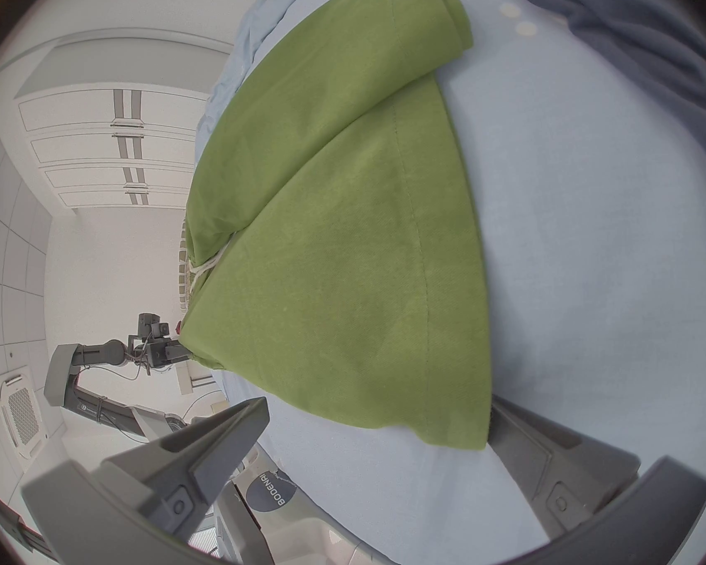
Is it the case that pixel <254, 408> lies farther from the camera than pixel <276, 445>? no
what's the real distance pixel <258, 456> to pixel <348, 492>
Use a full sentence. The estimated distance from pixel <348, 492> to pixel <258, 456> is 24.4 centimeters.
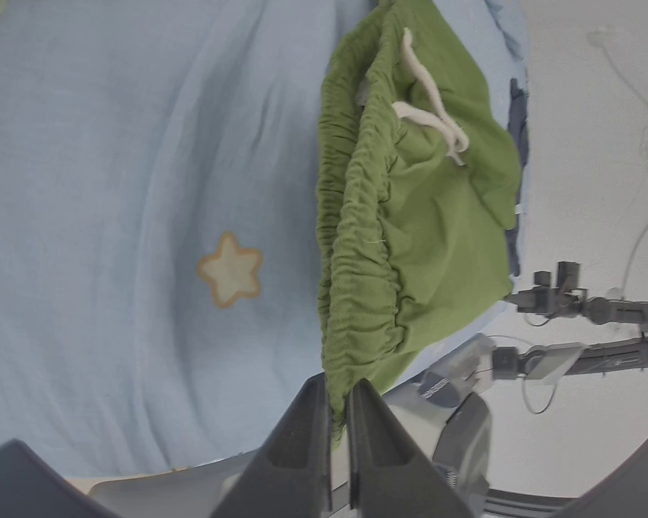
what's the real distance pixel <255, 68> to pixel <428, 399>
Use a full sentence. The estimated distance from pixel <428, 399> to pixel <255, 68> is 36.8 centimeters.
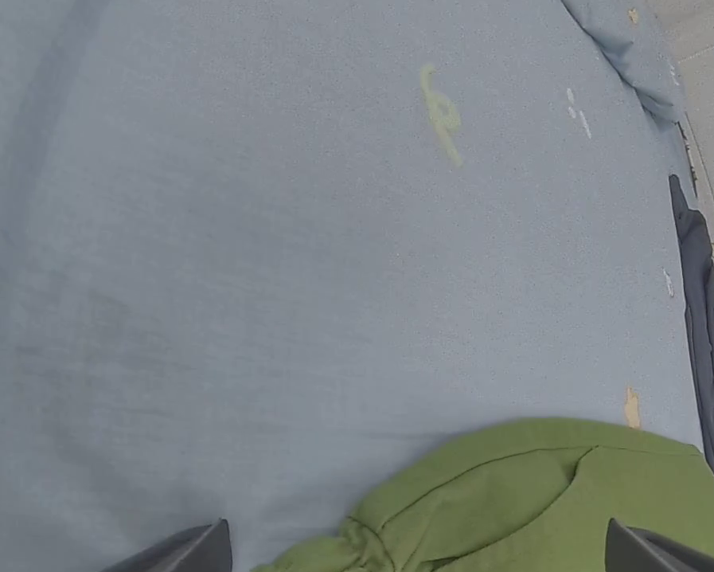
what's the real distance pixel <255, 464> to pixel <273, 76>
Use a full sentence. The estimated distance from pixel <273, 76> to pixel <255, 464> is 11.1 centimeters.
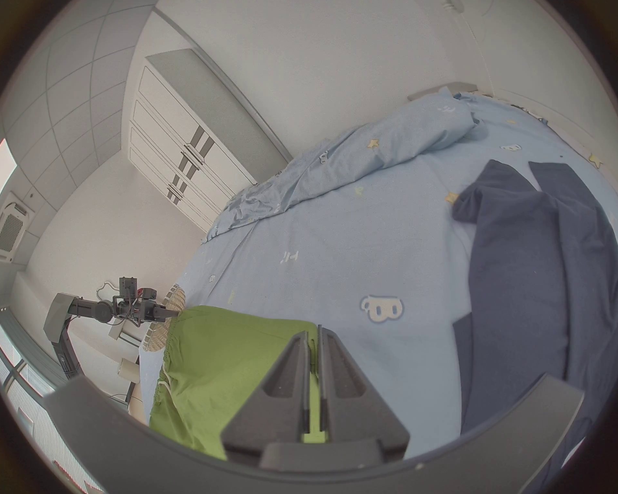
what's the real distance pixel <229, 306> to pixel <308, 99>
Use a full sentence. The estimated distance from pixel <308, 99> to pixel <229, 306> is 147.9 centimeters.
